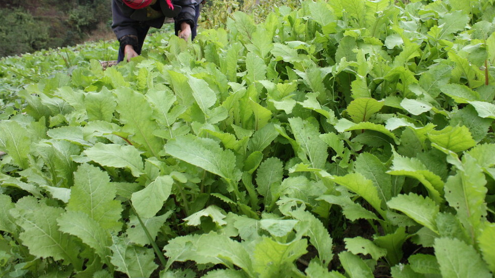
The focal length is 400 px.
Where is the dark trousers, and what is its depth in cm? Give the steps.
Position in the image: (146, 28)
Opposite edges: (117, 50), (198, 18)
Apparent size = √((198 - 117)² + (50 - 18)²) = 87 px
Real size ≈ 46.1 cm
Distance from the camera = focal length · real size / apparent size = 400 · 46.1 / 87 = 212.0 cm
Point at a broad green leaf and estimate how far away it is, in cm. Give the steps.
Position in the image: (468, 196)
Opposite edges: (465, 157), (472, 239)
Apparent size = √((472 - 465)² + (239 - 157)²) = 82 px
Real size ≈ 13.5 cm
Distance from the camera = focal length · real size / apparent size = 400 · 13.5 / 82 = 65.9 cm
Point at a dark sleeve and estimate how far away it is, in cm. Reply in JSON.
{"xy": [122, 23], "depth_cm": 199.2}
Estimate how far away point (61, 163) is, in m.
0.82
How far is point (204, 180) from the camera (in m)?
0.79
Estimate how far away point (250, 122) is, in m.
0.88
